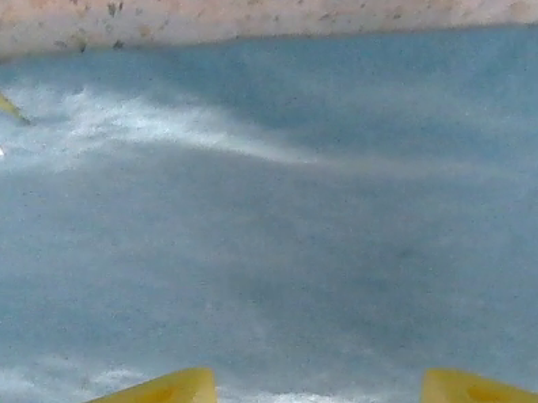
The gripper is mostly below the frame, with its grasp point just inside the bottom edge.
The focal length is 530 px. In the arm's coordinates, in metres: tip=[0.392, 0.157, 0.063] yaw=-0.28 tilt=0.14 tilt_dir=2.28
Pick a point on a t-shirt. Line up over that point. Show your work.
T-shirt: pixel (321, 219)
Where the gripper would land: (338, 258)
Offset right in the picture ≈ -0.004 m
Offset up in the picture ≈ 0.011 m
Picture right, in the arm's axes = (cos(yaw), sin(yaw)) = (cos(-0.28), sin(-0.28)) = (0.961, -0.276)
Picture up, in the arm's axes = (-sin(yaw), cos(yaw)) = (0.276, 0.961)
Move = offset right · picture right + offset up · picture up = -0.004 · (0.961, -0.276) + 0.011 · (0.276, 0.961) = (-0.001, 0.012) m
New position = tip + move = (0.392, 0.157) + (-0.001, 0.012) = (0.391, 0.169) m
Length of the move = √((-0.001)² + 0.012²) = 0.012 m
Already lined up (within 0.02 m)? 0.012 < 0.02, so yes
